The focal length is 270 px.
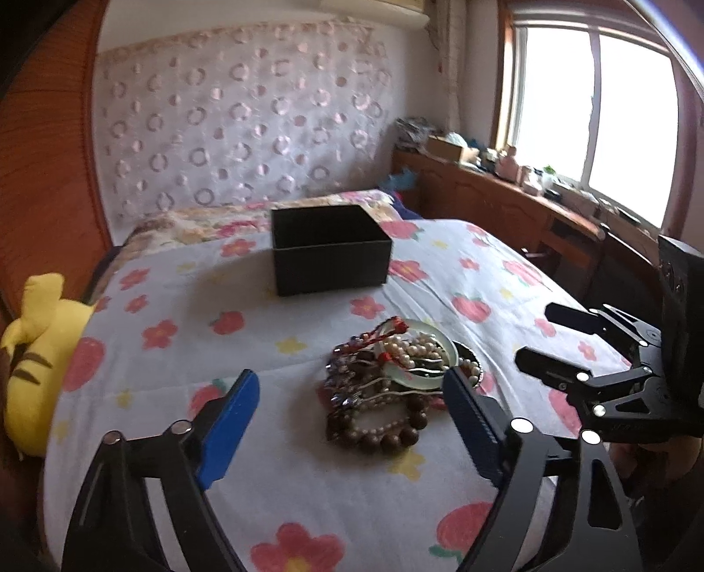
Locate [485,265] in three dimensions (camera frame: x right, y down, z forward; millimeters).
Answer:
(203, -51, 373)

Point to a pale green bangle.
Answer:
[429, 352]

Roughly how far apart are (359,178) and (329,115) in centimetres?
60.7

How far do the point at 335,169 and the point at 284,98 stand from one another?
0.724 m

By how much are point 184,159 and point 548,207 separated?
7.539 ft

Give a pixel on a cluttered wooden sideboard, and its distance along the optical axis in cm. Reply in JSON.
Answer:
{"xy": [528, 203], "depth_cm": 111.9}

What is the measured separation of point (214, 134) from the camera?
4.876 ft

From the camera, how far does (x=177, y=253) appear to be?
1.156 ft

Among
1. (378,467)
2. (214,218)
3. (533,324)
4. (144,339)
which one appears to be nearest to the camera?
(378,467)

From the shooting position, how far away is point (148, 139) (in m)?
1.263

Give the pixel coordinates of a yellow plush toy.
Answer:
(35,352)

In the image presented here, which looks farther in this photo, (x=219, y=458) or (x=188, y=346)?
(x=188, y=346)

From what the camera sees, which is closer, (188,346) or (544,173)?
(188,346)

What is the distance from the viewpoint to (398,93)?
1.772m

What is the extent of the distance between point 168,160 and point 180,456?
2156mm

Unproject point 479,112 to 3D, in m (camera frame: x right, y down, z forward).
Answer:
(0.999, -1.458, 1.564)

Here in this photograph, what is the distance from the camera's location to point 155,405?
6.41 inches

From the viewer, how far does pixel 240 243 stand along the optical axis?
38.0cm

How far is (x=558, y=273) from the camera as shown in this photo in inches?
51.41

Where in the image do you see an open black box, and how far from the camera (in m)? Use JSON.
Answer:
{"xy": [330, 249], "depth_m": 0.262}

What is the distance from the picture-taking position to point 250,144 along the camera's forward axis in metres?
1.649
